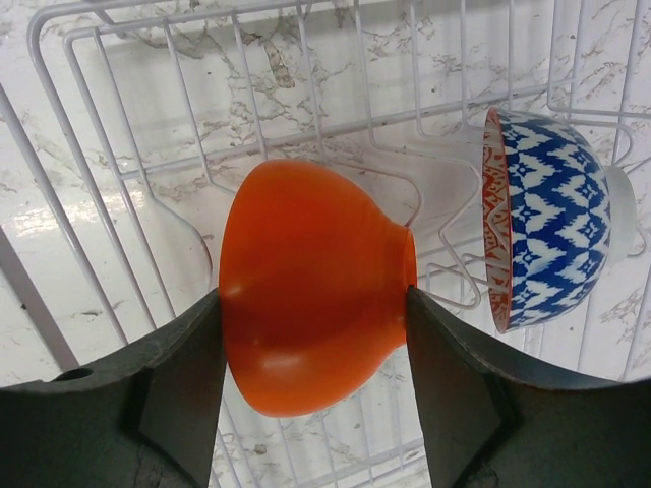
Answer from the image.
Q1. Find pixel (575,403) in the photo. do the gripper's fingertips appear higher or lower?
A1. Higher

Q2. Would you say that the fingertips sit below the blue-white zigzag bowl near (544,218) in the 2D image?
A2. Yes

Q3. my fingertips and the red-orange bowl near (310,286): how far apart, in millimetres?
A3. 18 mm

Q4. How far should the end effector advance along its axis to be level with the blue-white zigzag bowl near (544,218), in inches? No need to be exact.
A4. 1 in

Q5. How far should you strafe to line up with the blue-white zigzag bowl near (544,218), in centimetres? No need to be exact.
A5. Right by 9 cm

